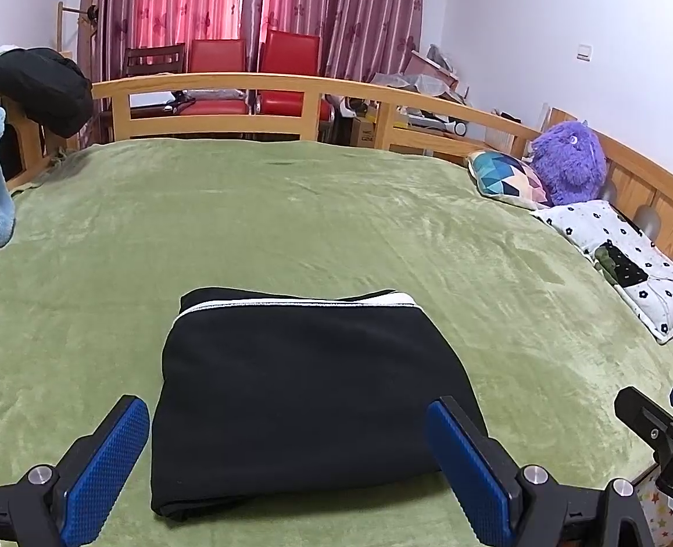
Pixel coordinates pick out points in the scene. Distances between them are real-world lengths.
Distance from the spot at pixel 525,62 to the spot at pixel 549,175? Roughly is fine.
33 inches
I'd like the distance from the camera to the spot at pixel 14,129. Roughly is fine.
25 inches
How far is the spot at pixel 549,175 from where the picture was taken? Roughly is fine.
49 inches
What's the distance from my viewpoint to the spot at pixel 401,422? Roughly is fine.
12 inches
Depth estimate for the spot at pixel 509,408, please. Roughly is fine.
16 inches
